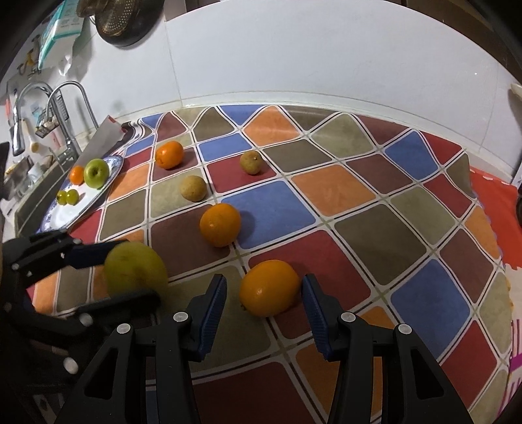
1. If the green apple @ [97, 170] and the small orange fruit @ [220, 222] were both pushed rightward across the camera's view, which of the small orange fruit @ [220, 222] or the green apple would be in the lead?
The small orange fruit.
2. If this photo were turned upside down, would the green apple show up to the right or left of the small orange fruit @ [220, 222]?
Right.
